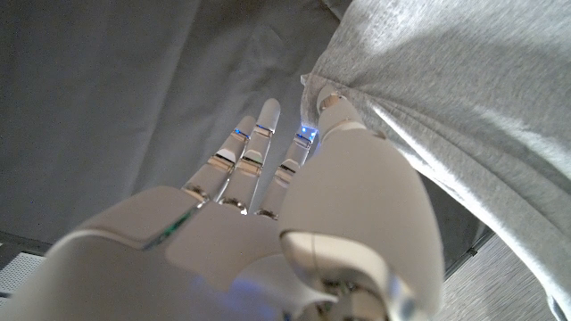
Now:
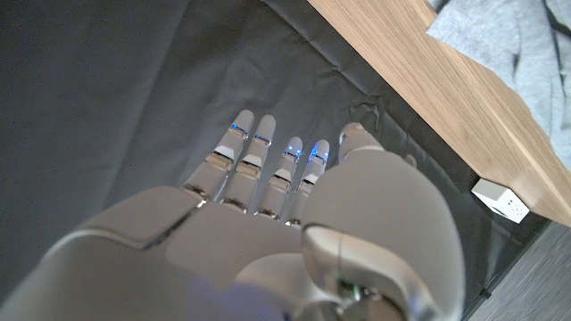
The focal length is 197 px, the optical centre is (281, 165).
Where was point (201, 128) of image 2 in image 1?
[226, 95]
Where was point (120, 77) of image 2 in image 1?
[152, 44]
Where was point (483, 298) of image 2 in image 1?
[469, 255]
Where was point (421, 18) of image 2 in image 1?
out of view
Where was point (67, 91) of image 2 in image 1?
[104, 57]
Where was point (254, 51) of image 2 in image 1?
[277, 18]
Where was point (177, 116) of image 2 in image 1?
[204, 83]
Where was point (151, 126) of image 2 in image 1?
[180, 92]
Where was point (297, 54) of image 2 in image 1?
[318, 22]
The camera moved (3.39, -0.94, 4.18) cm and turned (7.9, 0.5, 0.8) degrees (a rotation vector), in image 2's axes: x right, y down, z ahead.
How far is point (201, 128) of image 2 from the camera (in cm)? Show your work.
In image 1: (226, 95)
Lens distortion: small
With the camera's turn undone = (226, 95) rotated by (-7.9, -0.5, -0.8) degrees = (225, 125)
Disparity in x = 225 - 201 = 24 px
Pixels from centre = 225 - 281 = -56 px
Depth = (focal length × move right - pixels from centre × move ahead) / disparity = (197 × 3.39 - (-56) × 4.18) / 24 = (667.83 - (-234.08)) / 24 = 901.91 / 24 = 37.6 cm
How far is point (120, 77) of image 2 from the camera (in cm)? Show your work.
In image 1: (152, 44)
Lens distortion: small, but non-square pixels can throw off triangulation
Estimated depth ≈ 32.7 cm
